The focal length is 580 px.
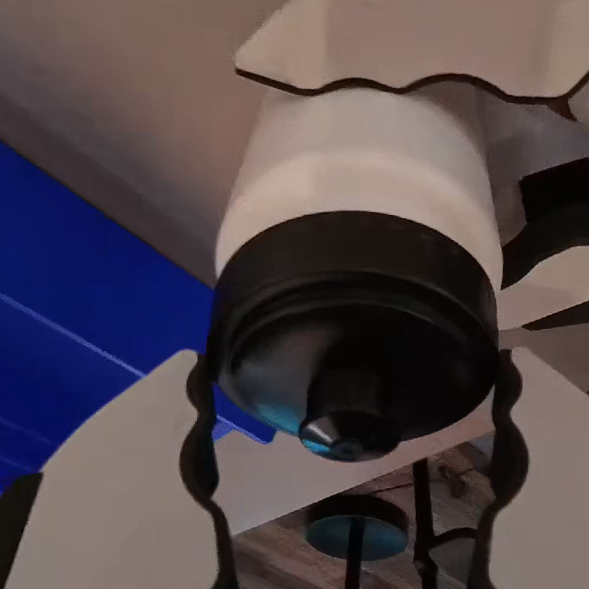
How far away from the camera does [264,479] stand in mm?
559

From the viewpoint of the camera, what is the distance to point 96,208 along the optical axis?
1.225ft

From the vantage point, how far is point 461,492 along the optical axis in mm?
1705

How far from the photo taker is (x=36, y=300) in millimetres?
299

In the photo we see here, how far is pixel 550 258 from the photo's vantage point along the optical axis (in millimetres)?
161

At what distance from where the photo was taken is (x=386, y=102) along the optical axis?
14.3cm

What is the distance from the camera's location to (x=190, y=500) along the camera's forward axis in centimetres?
8.2

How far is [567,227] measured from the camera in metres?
0.16
